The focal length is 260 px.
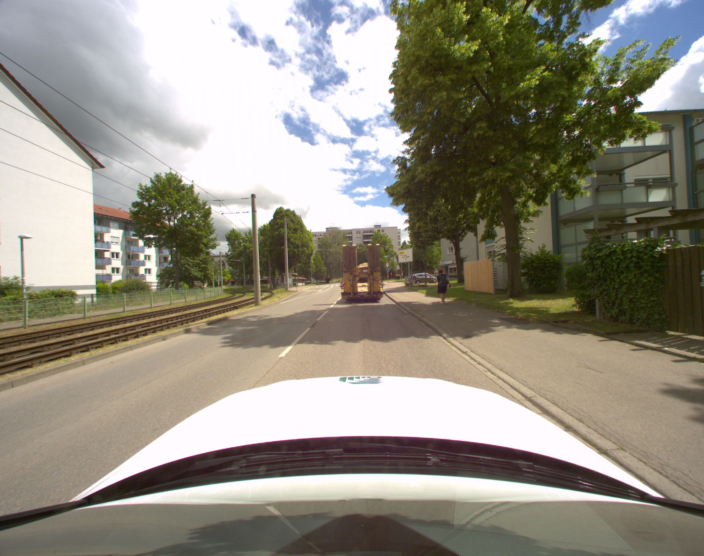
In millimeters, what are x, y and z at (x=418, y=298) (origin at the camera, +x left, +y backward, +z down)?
(-3728, -16051, 1346)

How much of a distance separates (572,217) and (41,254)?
112 feet

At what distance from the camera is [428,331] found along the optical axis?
7186 mm

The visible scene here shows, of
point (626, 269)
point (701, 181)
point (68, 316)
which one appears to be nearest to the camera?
point (626, 269)

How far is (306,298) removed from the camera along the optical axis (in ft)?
67.4

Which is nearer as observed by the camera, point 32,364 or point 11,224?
point 32,364

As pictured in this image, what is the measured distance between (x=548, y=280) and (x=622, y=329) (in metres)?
7.94

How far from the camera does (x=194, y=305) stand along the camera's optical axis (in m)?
21.1

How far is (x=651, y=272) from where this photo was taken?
547 centimetres

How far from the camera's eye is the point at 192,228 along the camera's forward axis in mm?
30504

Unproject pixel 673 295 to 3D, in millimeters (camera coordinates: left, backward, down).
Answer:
(-6209, -5170, 363)

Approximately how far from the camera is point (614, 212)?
13511 millimetres

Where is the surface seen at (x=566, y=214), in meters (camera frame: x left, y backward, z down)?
(-11.27, -14.13, -3.27)

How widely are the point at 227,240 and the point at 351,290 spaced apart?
6057 cm

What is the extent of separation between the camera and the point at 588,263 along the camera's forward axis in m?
6.77

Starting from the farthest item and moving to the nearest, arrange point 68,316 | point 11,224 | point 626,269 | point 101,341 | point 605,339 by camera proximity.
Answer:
1. point 11,224
2. point 68,316
3. point 101,341
4. point 626,269
5. point 605,339

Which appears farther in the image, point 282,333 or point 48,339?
point 48,339

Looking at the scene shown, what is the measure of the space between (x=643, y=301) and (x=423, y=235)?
69.0ft

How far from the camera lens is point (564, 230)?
1444 centimetres

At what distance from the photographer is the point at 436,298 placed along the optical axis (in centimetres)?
1536

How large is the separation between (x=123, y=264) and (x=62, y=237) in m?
35.3

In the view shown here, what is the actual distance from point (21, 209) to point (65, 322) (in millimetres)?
11809

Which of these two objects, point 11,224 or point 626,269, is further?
point 11,224
